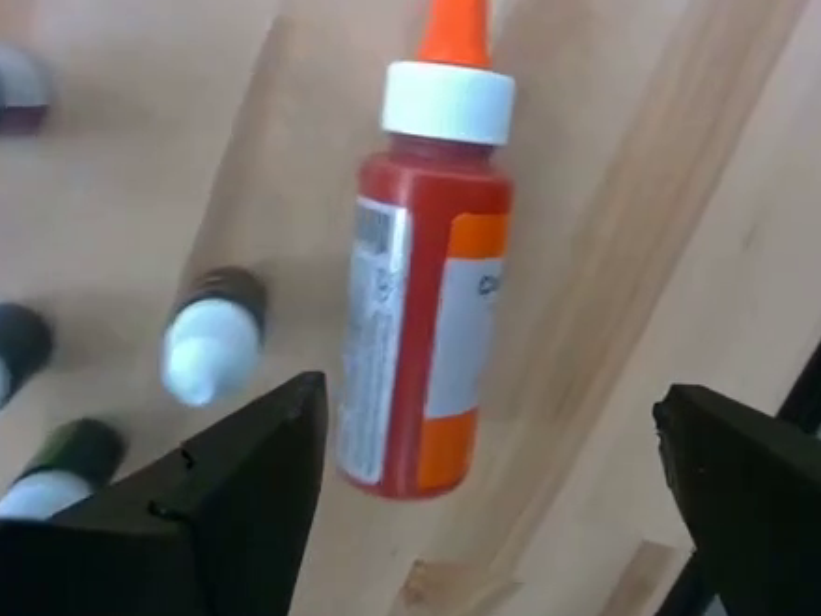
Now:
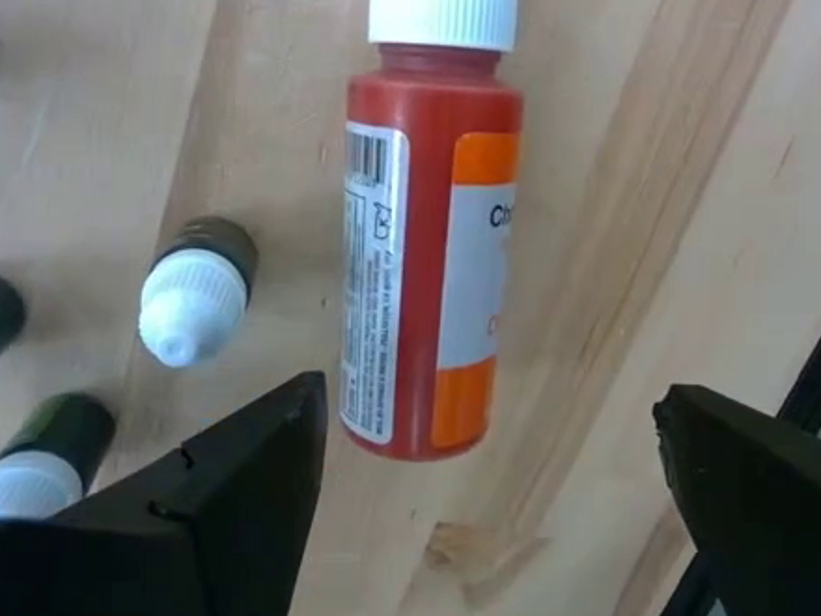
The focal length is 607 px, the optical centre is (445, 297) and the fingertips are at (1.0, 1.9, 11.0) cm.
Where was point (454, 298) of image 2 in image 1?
[443, 356]
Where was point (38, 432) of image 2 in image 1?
[54, 454]
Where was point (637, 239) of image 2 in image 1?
[613, 309]
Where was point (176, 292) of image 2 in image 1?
[195, 338]
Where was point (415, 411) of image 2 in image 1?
[402, 454]
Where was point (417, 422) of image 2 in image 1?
[404, 464]
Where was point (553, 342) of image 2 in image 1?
[531, 399]
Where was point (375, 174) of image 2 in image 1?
[380, 244]
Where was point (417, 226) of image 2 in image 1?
[413, 291]
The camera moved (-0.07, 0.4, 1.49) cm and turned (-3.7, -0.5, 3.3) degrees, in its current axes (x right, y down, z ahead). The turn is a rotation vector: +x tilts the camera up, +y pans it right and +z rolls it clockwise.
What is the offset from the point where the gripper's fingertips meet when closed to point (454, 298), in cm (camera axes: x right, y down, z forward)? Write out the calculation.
Match in image 1: (443, 356)
Lens distortion: small
With the camera's turn undone = (443, 356) rotated by (3.7, 0.5, -3.3) degrees = (451, 317)
Shift in y = 317 - 298 = 19 px
Pixels from centre = 317 - 297 = 20 px
Depth = (focal length * move down - pixels from centre * move ahead) / shift = (607 * 0.4 - 20 * 1.49) / 19 = (242.8 - 29.8) / 19 = 213 / 19 = 11.2 cm
Right of the camera = (x - centre x) * depth / focal length = (454 - 445) * 11.2 / 607 = 0.2 cm
Down from the camera = (y - centre y) * depth / focal length = (298 - 297) * 11.2 / 607 = 0.0 cm
From the fingertips = (right, down, depth) - fingertips = (0.2, 0.0, 11.2) - (1.0, 1.9, 11.0) = (-0.8, -1.9, 0.2) cm
If I closed now, would that point be between the fingertips? maybe
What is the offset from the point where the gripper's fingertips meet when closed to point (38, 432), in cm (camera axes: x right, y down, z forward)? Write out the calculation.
Match in image 1: (54, 454)
Lens distortion: small
With the camera's turn undone = (54, 454) rotated by (3.7, 0.5, -3.3) degrees = (76, 434)
Shift in x = 76 - 38 = 38 px
Pixels from centre = 76 - 445 = -369 px
Depth = (focal length * move right - pixels from centre * move ahead) / shift = (607 * (-0.07) - (-369) * 1.49) / 38 = (-42.49 - (-549.81)) / 38 = 507.32 / 38 = 13.4 cm
Right of the camera = (x - centre x) * depth / focal length = (38 - 445) * 13.4 / 607 = -9.0 cm
Down from the camera = (y - centre y) * depth / focal length = (432 - 297) * 13.4 / 607 = 3.0 cm
From the fingertips = (right, down, depth) - fingertips = (-9.0, 3.0, 13.4) - (1.0, 1.9, 11.0) = (-10.0, 1.1, 2.4) cm
If I closed now, would that point be between the fingertips? no
